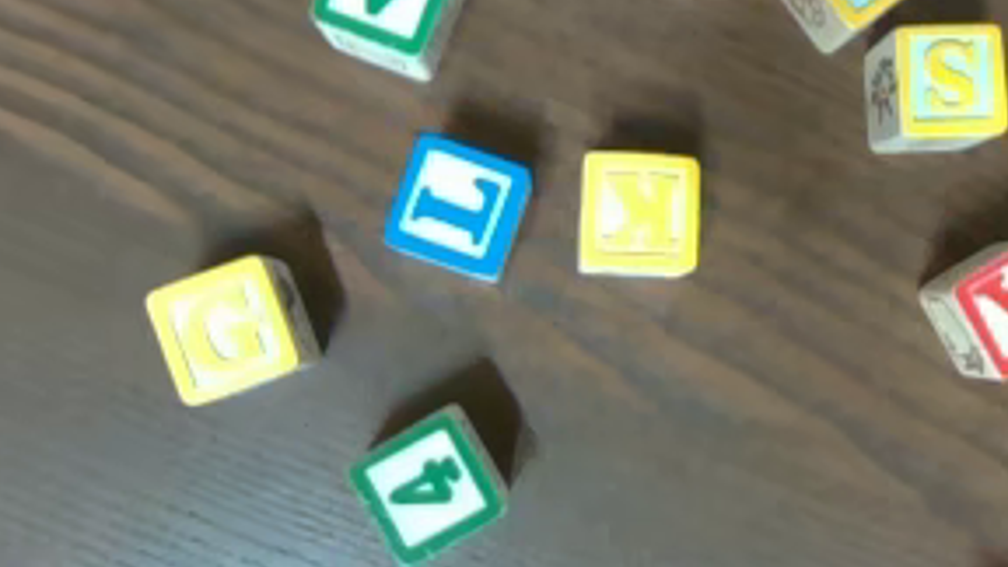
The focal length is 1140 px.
the pale-yellow-topped cube at (638, 187) grip opening	3 centimeters
